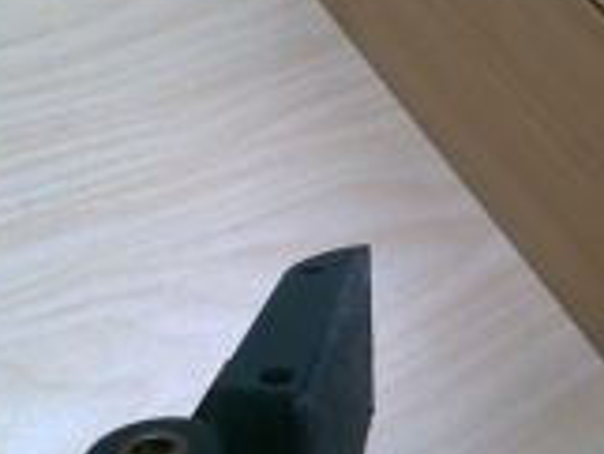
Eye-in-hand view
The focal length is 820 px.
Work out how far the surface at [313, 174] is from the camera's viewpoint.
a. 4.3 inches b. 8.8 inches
b.
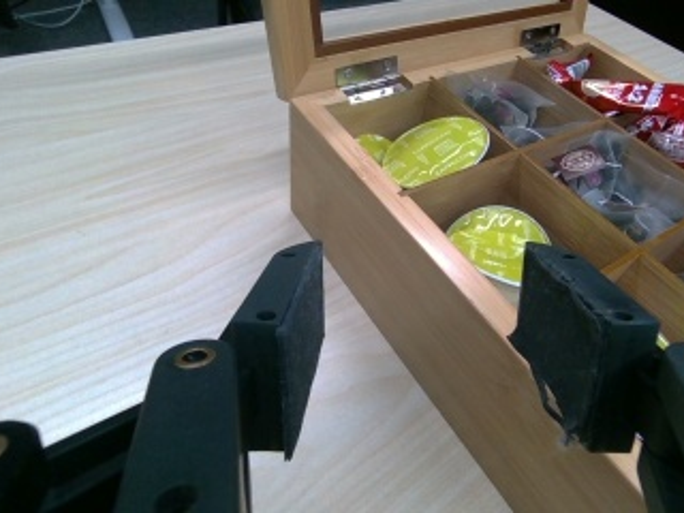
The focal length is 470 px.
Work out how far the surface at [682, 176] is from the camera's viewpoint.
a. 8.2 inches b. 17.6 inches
a.
